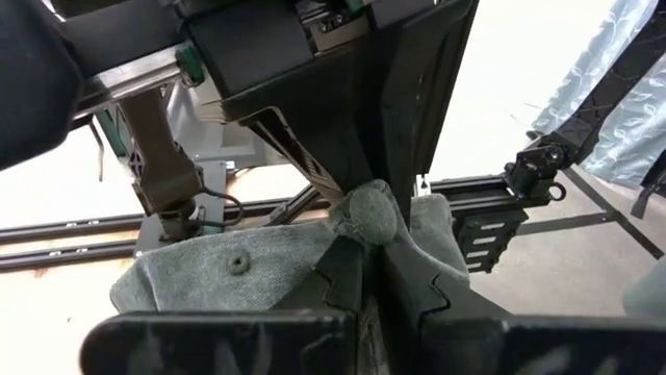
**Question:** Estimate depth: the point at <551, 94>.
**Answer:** 2.232m

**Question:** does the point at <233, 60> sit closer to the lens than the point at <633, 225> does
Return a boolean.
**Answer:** true

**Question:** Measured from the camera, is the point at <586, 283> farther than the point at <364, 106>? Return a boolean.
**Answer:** true

